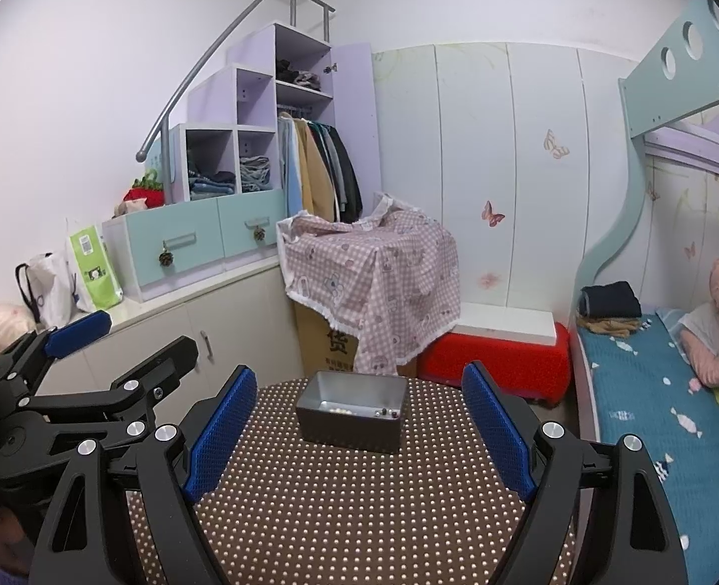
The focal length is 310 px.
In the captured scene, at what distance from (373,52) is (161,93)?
3.975 feet

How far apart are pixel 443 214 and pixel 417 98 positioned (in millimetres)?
675

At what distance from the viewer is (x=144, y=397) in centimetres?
9.5

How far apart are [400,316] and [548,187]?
1012 millimetres

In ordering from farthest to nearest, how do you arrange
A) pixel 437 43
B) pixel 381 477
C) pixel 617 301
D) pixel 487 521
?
pixel 437 43
pixel 617 301
pixel 381 477
pixel 487 521

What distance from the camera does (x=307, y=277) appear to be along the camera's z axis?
1.20m

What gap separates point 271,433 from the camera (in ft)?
1.38

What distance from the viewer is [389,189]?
1.69m

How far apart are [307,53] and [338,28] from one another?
307 mm

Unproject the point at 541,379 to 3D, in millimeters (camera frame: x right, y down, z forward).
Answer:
(861, 412, 1237)

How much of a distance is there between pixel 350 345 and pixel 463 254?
0.83 metres

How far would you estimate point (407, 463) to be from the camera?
357 mm

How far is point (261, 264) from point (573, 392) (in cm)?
165.8

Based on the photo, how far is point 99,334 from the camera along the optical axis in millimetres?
160

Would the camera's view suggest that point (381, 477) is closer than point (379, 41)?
Yes

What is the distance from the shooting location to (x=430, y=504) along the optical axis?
28.9cm

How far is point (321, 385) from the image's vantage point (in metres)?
0.47

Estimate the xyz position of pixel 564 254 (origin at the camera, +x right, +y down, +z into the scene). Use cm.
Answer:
(105.8, -19.4, 132.7)

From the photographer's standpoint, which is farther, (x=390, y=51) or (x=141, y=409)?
(x=390, y=51)

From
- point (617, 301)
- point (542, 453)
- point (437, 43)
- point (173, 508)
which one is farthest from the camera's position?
point (437, 43)

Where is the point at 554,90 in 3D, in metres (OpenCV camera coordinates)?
(0.981, -1.006, 1.064)

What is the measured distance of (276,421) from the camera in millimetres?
449

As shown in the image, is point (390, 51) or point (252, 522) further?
point (390, 51)
